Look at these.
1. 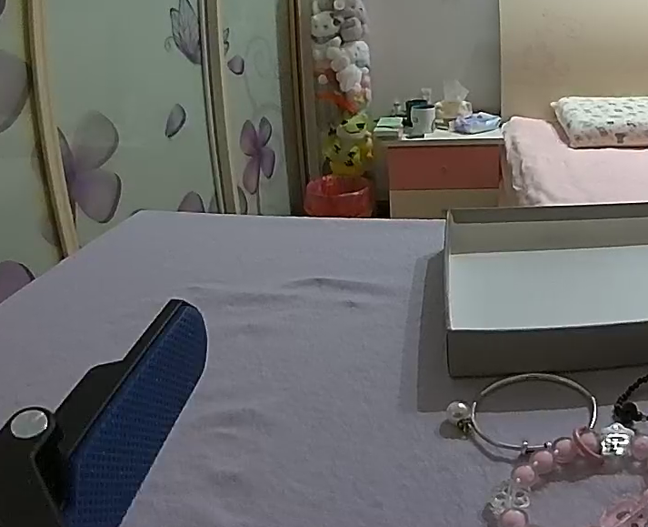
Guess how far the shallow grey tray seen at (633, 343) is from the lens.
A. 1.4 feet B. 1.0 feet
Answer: B.
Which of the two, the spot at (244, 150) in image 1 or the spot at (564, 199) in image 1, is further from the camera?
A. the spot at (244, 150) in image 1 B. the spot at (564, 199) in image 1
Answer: A.
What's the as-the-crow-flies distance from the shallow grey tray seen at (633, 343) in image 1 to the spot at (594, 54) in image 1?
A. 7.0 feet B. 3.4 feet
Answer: A.
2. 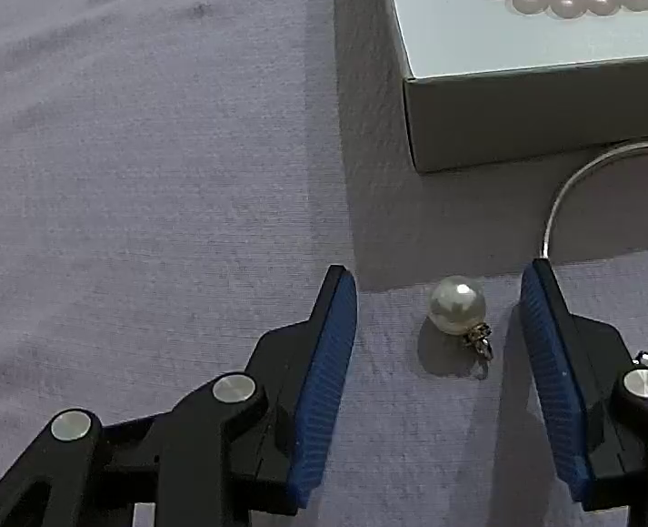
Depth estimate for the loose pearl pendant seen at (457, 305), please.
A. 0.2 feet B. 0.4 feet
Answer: B.
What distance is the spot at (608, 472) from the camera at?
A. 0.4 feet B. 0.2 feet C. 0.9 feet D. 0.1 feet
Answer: B.
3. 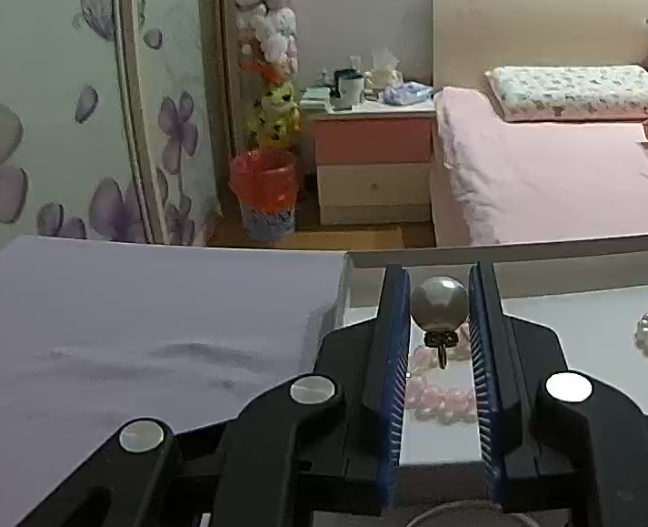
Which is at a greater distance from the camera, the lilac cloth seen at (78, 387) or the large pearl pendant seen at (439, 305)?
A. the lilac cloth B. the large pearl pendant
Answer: A.
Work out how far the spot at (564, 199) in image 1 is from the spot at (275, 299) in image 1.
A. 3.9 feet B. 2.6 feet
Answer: A.
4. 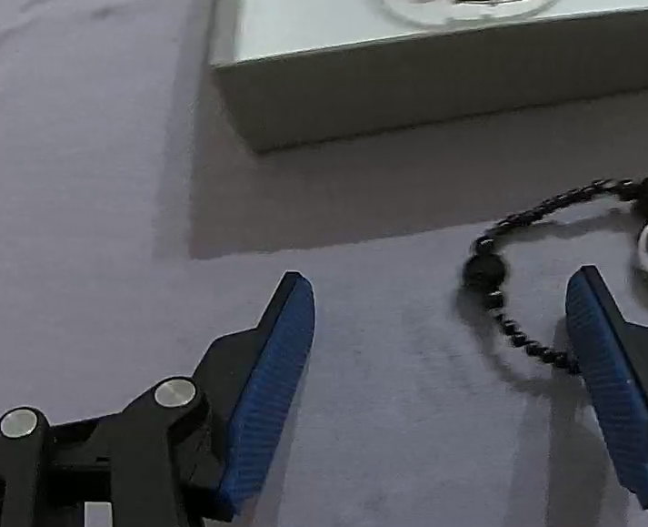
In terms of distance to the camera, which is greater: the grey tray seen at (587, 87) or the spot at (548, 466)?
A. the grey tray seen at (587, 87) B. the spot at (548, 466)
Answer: A.
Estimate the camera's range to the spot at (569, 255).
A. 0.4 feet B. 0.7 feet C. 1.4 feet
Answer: A.
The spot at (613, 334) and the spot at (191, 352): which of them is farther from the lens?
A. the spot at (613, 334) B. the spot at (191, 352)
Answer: B.
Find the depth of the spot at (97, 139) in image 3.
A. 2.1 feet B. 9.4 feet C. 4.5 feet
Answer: C.
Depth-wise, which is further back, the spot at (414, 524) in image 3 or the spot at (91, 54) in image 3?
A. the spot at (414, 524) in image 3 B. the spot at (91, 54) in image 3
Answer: B.
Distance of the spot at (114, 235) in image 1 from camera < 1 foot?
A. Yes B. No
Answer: B.
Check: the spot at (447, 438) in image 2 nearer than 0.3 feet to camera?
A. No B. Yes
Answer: A.
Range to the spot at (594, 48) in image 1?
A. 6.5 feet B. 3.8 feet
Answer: A.
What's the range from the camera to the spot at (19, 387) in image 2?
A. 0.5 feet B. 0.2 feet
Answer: A.
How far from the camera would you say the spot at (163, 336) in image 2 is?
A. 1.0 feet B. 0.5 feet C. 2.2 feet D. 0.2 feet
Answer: B.
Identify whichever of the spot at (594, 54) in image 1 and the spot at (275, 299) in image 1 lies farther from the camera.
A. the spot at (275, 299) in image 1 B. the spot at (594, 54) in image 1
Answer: B.
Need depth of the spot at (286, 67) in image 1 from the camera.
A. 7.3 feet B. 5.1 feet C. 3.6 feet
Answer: A.
